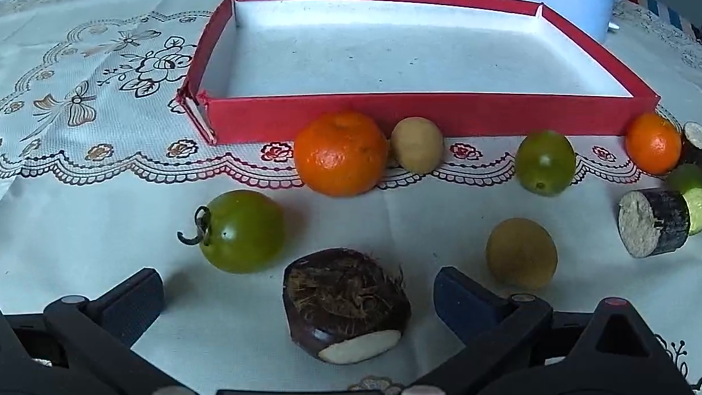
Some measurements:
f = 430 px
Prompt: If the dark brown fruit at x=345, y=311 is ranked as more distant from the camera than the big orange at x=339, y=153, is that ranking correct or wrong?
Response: wrong

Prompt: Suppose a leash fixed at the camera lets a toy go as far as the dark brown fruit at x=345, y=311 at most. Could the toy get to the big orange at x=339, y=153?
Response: no

